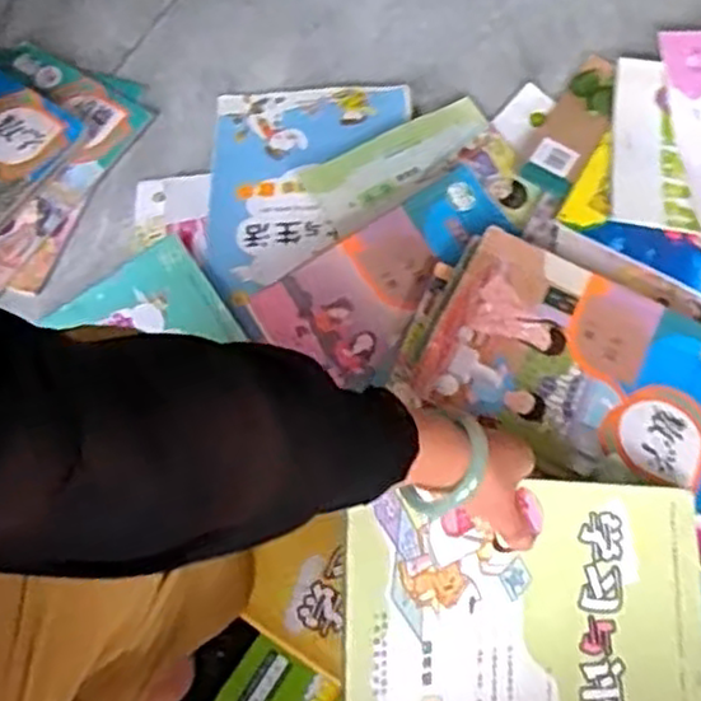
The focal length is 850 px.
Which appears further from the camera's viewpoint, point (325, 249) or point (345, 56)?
point (345, 56)

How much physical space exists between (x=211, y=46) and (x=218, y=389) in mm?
669

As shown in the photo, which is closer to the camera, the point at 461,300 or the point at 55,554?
the point at 55,554

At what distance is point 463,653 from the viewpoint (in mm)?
560

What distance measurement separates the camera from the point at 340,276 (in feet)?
2.508

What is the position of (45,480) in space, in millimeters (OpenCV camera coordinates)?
(-96, 39, 279)

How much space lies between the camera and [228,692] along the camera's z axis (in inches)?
27.11

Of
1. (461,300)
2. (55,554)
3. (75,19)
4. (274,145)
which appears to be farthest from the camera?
(75,19)

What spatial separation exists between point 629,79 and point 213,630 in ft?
2.189

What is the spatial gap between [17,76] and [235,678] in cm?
66.6

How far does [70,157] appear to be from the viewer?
2.893 feet

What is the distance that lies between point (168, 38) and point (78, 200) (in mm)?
220

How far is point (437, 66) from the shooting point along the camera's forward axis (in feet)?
2.932

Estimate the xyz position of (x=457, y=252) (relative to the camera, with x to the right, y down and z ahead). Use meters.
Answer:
(0.102, -0.097, 0.791)

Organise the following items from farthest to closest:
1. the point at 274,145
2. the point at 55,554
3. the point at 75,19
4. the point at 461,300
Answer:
the point at 75,19, the point at 274,145, the point at 461,300, the point at 55,554

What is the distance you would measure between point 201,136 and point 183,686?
1.725 feet

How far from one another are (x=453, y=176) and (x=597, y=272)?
0.167 metres

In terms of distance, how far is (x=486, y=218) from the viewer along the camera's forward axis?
79.3 centimetres

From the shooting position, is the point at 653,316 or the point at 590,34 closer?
the point at 653,316

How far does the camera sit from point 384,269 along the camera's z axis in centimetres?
78.1

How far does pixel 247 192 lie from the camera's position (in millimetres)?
848

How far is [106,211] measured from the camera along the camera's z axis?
0.872 meters

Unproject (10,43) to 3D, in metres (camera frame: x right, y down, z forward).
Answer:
(-0.393, -0.360, 0.967)
